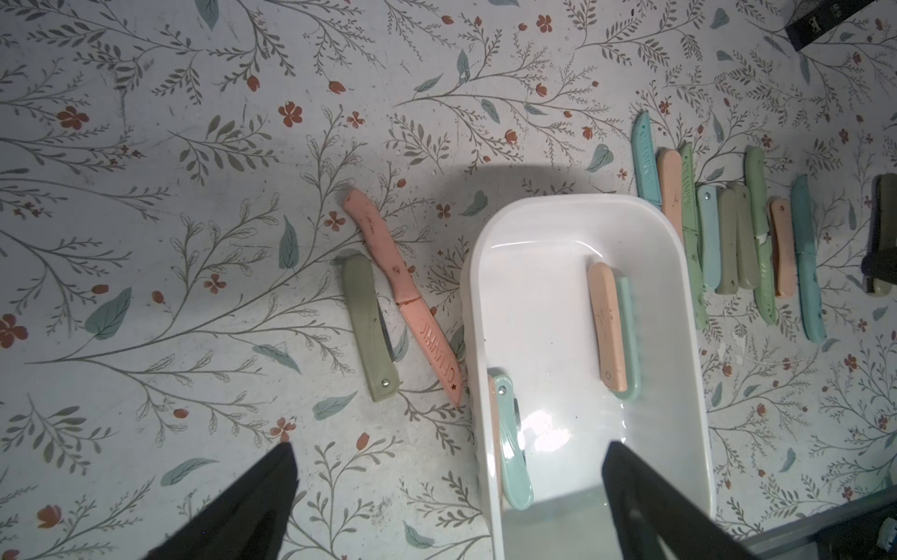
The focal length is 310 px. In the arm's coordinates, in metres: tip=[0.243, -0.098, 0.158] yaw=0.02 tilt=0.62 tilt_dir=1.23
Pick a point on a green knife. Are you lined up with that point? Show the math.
Green knife: at (764, 292)
Where the gripper would land if lowered vertically: (400, 372)
Error right in the picture ≈ 0.374 m
Error up in the picture ≈ 0.061 m
Picture right, in the arm's axes = (cos(yaw), sin(yaw)) = (cos(0.02), sin(0.02)) = (1.000, 0.020)
Picture up, in the arm's axes = (-sin(yaw), cos(yaw)) = (-0.020, 1.000)
Move = error right * picture right + error up * picture up = 0.374 * (1.000, 0.020) + 0.061 * (-0.020, 1.000) = (0.373, 0.068) m
Goal = tip + move = (0.243, -0.098) + (0.373, 0.068) = (0.616, -0.030) m
Distance to move = sqrt(0.373^2 + 0.068^2) = 0.379 m
Lined up (within 0.02 m)? 0.379 >= 0.02, so no
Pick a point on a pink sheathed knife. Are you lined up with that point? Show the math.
Pink sheathed knife: at (359, 206)
Where the gripper would land if lowered vertically: (400, 372)
Error right in the picture ≈ -0.032 m
Error up in the picture ≈ 0.114 m
Picture right, in the arm's axes = (cos(yaw), sin(yaw)) = (cos(0.02), sin(0.02)) = (1.000, 0.020)
Picture up, in the arm's axes = (-sin(yaw), cos(yaw)) = (-0.020, 1.000)
Move = error right * picture right + error up * picture up = -0.032 * (1.000, 0.020) + 0.114 * (-0.020, 1.000) = (-0.034, 0.113) m
Goal = tip + move = (0.243, -0.098) + (-0.034, 0.113) = (0.209, 0.015) m
Distance to move = sqrt((-0.034)^2 + 0.113^2) = 0.118 m
Lined up (within 0.02 m)? 0.118 >= 0.02, so no
